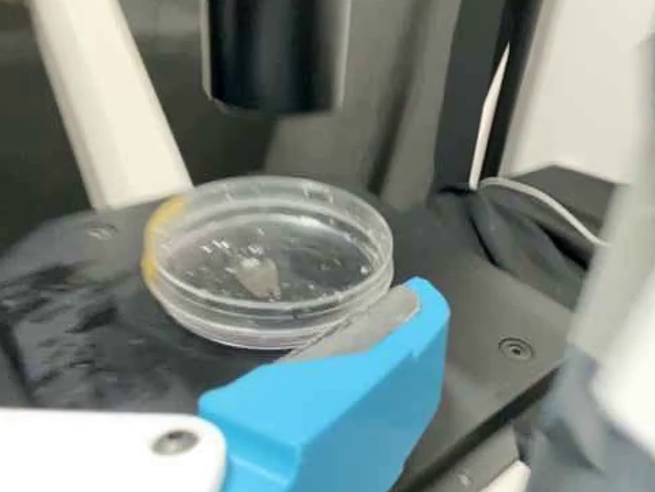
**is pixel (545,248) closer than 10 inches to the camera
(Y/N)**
N

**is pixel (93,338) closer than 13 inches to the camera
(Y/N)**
Y

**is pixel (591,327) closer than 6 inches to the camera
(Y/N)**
Y

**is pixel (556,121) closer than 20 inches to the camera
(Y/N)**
N

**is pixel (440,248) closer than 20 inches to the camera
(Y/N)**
Y

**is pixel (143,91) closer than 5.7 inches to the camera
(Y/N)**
N

